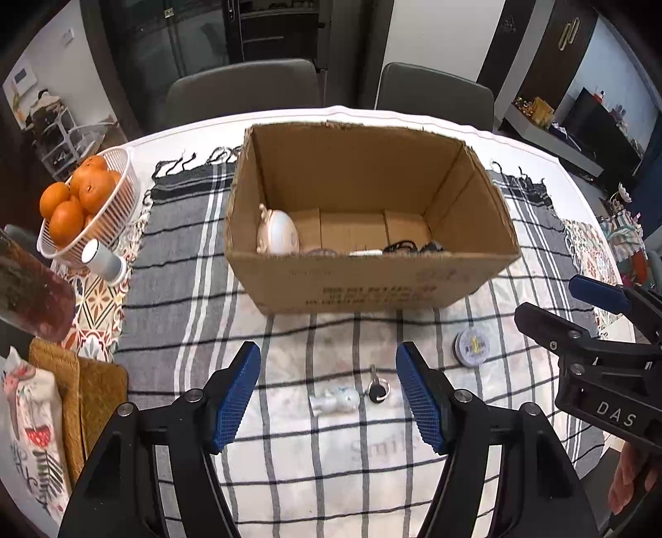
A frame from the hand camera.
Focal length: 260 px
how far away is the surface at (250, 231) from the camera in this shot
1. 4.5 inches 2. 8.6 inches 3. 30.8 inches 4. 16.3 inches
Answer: 2
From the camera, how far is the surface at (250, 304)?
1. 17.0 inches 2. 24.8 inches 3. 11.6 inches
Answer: 3
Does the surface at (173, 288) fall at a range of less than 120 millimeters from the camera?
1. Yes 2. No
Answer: 2
